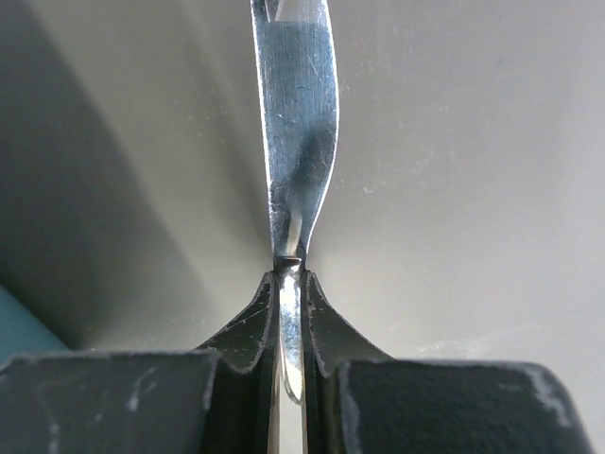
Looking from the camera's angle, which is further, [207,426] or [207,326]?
[207,326]

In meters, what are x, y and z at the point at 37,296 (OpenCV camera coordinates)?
(-0.120, 0.030, 0.166)

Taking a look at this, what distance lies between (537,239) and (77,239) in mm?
197

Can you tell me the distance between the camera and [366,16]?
114mm

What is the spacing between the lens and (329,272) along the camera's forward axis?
0.546 feet

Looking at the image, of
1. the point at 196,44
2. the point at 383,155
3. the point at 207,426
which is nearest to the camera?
the point at 207,426

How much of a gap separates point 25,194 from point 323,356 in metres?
0.14

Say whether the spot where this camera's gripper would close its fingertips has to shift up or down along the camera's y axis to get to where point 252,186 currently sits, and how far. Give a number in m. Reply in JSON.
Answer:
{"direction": "up", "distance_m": 0.037}

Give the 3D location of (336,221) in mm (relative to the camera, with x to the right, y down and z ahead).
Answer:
(14, -3, 153)

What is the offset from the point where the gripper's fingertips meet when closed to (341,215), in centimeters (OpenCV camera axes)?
(2.0, -2.6, 0.2)

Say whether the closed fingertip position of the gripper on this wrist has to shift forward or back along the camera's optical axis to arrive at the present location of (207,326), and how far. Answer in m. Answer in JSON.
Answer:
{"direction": "forward", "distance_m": 0.032}

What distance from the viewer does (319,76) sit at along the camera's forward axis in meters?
0.12

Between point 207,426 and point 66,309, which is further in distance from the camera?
point 66,309

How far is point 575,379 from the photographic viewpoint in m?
0.22

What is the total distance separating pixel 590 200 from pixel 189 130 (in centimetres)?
16.3

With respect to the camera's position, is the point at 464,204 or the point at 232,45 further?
the point at 464,204

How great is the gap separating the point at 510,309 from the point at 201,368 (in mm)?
192

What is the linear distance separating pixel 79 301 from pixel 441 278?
16.7cm

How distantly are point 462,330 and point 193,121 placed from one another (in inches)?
6.42

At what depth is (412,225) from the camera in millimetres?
155

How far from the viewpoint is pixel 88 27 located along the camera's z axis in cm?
11.2

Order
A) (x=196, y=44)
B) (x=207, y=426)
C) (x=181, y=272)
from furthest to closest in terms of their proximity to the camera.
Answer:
(x=181, y=272) > (x=196, y=44) > (x=207, y=426)

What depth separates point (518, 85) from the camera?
127 mm

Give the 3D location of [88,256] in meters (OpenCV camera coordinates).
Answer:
(-0.091, 0.011, 0.156)

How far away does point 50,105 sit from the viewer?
4.86 inches

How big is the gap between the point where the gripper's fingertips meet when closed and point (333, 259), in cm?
2.3

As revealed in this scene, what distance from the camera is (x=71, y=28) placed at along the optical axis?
0.367ft
